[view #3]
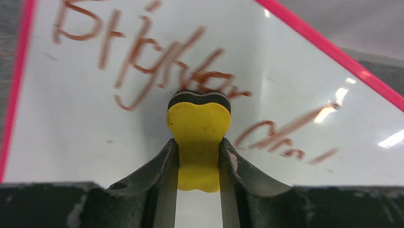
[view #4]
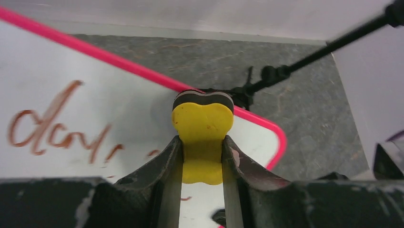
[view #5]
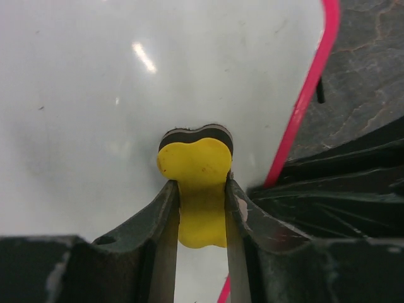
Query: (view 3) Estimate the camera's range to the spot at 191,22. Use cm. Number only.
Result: 12.3
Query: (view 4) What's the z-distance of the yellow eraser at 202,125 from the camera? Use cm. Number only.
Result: 12.5
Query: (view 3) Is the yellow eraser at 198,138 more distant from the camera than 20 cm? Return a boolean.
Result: False
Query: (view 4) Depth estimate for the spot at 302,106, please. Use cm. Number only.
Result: 49.5
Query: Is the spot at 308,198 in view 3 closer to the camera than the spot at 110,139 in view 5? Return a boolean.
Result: True
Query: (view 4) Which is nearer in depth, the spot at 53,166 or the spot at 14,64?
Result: spot at 14,64
